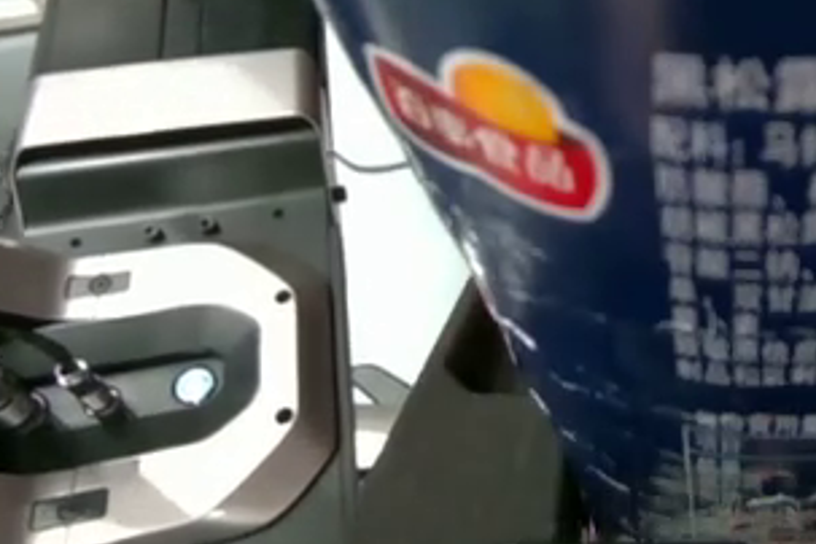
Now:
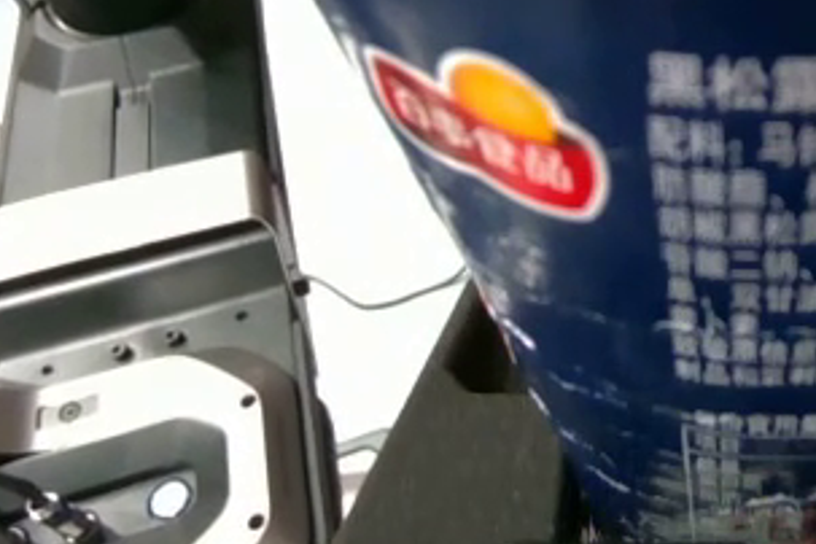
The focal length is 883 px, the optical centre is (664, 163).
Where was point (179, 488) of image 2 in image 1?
[204, 376]
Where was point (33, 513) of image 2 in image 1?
[61, 378]
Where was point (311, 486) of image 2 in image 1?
[330, 377]
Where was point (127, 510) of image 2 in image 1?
[151, 390]
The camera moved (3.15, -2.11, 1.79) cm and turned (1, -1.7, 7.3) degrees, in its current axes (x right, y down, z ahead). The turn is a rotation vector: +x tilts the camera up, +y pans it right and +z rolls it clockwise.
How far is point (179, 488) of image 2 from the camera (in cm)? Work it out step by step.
Same point in image 1: (204, 376)
Lens distortion: small
With the camera's turn undone = (204, 376) rotated by (-1, 1.7, -7.3) degrees = (266, 444)
Parallax in x = 266 − 179 = 87 px
Pixels from centre = 266 − 664 = -398 px
Depth = (focal length × move right − pixels from centre × move ahead) ÷ parallax = (883 × 3.15 − (-398) × 1.79) ÷ 87 = (2781.45 − (-712.42)) ÷ 87 = 3493.87 ÷ 87 = 40.2 cm
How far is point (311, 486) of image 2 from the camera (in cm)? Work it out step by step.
Same point in image 1: (330, 377)
Lens distortion: small
With the camera's turn undone = (330, 377) rotated by (-1, 1.7, -7.3) degrees = (389, 430)
Parallax in x = 389 − 311 = 78 px
Pixels from centre = 389 − 664 = -275 px
Depth = (focal length × move right − pixels from centre × move ahead) ÷ parallax = (883 × 3.15 − (-275) × 1.79) ÷ 78 = (2781.45 − (-492.25)) ÷ 78 = 3273.7 ÷ 78 = 42.0 cm
